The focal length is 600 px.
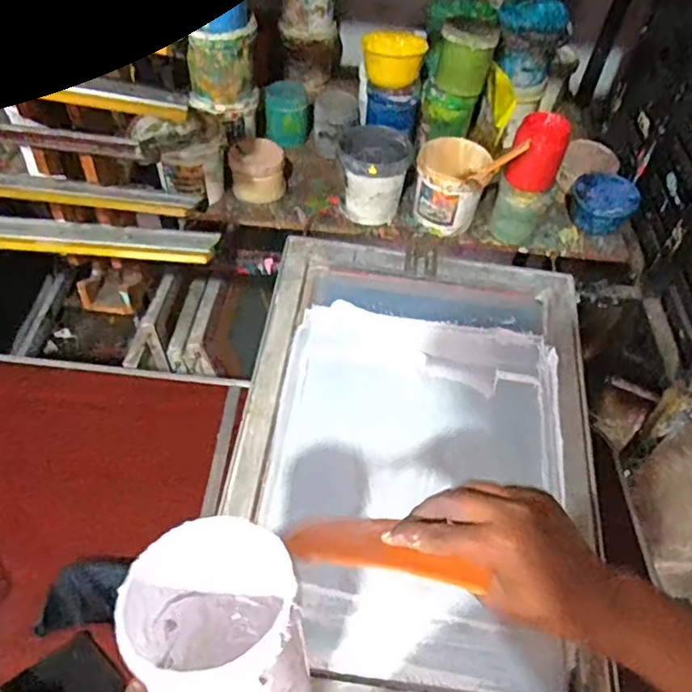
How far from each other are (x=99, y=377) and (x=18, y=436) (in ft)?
0.47

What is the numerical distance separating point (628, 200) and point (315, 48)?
70.4 cm

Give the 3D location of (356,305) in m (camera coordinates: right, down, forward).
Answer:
(0.016, -0.065, 0.960)

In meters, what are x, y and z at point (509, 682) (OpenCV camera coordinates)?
(0.184, 0.378, 0.676)

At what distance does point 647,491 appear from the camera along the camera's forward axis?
1488mm

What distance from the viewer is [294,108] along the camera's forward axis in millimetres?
1136

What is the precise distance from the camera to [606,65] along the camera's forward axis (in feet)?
4.27

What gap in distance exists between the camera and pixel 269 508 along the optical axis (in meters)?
0.76

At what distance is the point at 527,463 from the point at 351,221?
0.51 metres

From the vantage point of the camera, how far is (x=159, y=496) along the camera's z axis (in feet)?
2.73

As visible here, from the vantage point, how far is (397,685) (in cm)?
65.5

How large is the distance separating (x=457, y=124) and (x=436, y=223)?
19.1 centimetres

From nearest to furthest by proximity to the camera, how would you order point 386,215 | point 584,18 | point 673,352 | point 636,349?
point 673,352
point 386,215
point 584,18
point 636,349

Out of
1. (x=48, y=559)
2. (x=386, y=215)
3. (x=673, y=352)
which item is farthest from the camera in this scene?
(x=386, y=215)

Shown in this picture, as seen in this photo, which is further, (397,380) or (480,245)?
(480,245)

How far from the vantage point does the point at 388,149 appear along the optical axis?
104.8cm

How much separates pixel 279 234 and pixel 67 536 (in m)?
0.58

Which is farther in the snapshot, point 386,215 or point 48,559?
point 386,215

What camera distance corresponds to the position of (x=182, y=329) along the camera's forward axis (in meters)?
1.08

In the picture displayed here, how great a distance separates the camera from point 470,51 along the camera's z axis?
0.98 meters

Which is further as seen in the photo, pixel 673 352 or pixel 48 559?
pixel 673 352

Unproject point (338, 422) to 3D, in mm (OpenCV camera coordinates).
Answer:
(-11, 107, 841)

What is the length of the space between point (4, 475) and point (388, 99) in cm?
84.3
